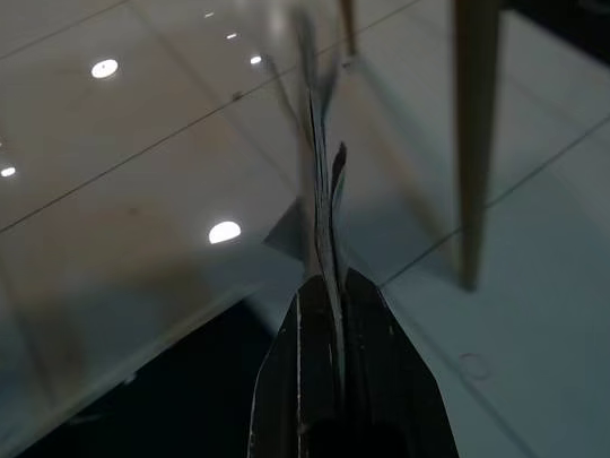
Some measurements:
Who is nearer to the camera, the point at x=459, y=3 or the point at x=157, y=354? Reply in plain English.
The point at x=459, y=3 sits closer.

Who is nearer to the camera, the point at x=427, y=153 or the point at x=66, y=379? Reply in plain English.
The point at x=66, y=379 sits closer.

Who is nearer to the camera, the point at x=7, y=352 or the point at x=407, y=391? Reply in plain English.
The point at x=407, y=391 sits closer.

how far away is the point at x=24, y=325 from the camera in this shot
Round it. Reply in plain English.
It's roughly 81 cm from the lens.

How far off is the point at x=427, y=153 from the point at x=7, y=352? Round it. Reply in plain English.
approx 85 cm

